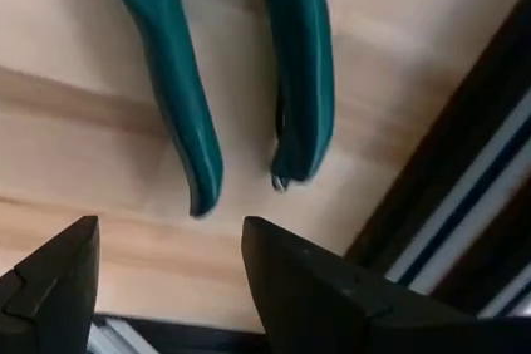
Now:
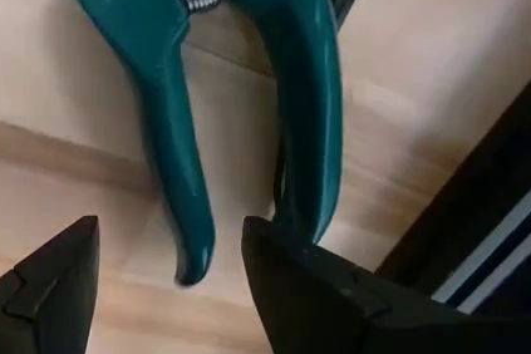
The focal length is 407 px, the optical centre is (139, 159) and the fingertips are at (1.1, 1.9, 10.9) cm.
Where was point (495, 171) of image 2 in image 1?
[486, 93]
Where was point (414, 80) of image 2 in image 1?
[405, 13]
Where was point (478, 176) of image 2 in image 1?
[471, 100]
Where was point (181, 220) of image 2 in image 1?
[192, 157]
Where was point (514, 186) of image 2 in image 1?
[503, 105]
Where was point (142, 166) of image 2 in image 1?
[154, 107]
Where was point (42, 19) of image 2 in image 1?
out of view
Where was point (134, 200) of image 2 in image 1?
[149, 141]
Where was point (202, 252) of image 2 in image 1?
[212, 186]
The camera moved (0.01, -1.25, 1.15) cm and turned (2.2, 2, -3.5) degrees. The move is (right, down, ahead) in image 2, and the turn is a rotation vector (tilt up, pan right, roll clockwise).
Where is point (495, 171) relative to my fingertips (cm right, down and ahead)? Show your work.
Match in image 1: (486, 93)
Lens distortion: small
Without the rotation = (486, 93) rotated by (-2.2, -2, 3.5) degrees = (463, 131)
Disparity in y = 131 - 171 = -40 px
Pixels from centre = 131 - 159 = -28 px
Depth = (focal length * move down - pixels from centre * move ahead) / disparity = (407 * (-1.25) - (-28) * 1.15) / (-40) = (-508.75 - (-32.2)) / (-40) = -476.55 / (-40) = 11.9 cm
Right of the camera: about 10.6 cm
Down from the camera: about 0.3 cm
From the fingertips = (right, down, depth) - fingertips = (10.6, 0.3, 11.9) - (1.1, 1.9, 10.9) = (9.5, -1.6, 1.0) cm
Between the fingers? no
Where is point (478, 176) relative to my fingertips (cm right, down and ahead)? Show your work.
Match in image 1: (471, 100)
Lens distortion: small
Without the rotation = (471, 100) rotated by (-2.2, -2, 3.5) degrees = (449, 137)
Disparity in y = 137 - 176 = -39 px
Pixels from centre = 137 - 159 = -22 px
Depth = (focal length * move down - pixels from centre * move ahead) / disparity = (407 * (-1.25) - (-22) * 1.15) / (-39) = (-508.75 - (-25.3)) / (-39) = -483.45 / (-39) = 12.4 cm
Right of the camera: about 10.5 cm
Down from the camera: about 0.5 cm
From the fingertips = (right, down, depth) - fingertips = (10.5, 0.5, 12.4) - (1.1, 1.9, 10.9) = (9.4, -1.4, 1.5) cm
Between the fingers? no
